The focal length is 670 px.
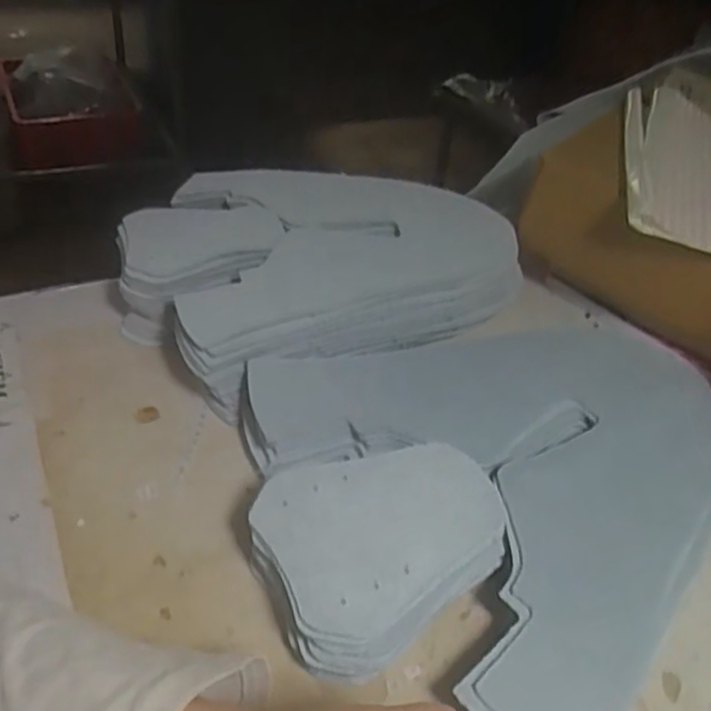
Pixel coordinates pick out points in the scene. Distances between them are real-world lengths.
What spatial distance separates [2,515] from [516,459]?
0.274 metres

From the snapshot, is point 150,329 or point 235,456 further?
point 150,329

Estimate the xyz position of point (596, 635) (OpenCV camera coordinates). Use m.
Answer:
(0.108, 0.126, 0.304)

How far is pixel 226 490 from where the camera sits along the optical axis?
1.216 feet

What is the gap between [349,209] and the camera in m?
0.513

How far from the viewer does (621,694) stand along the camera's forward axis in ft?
0.941

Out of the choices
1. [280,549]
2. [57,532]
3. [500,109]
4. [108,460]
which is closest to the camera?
[280,549]

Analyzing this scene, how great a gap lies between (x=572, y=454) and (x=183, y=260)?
0.271 meters

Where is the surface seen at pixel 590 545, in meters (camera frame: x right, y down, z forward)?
(0.118, 0.095, 0.338)

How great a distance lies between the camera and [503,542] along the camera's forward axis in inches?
13.18

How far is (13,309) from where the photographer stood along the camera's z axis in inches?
18.15

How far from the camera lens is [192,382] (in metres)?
0.435

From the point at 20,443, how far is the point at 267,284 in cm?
16.8

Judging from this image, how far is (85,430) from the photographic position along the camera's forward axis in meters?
0.389

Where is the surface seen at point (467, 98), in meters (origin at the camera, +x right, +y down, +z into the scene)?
(0.252, -0.577, 1.514)

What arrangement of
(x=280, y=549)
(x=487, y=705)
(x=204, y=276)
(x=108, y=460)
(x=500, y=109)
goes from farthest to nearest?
(x=500, y=109), (x=204, y=276), (x=108, y=460), (x=280, y=549), (x=487, y=705)

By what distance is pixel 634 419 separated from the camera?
410 millimetres

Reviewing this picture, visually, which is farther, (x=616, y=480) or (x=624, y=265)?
(x=624, y=265)

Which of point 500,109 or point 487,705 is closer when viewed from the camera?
point 487,705

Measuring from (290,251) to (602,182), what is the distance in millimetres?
221

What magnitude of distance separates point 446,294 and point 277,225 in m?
0.129

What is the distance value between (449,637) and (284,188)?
349mm

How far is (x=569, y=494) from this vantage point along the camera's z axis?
361 millimetres
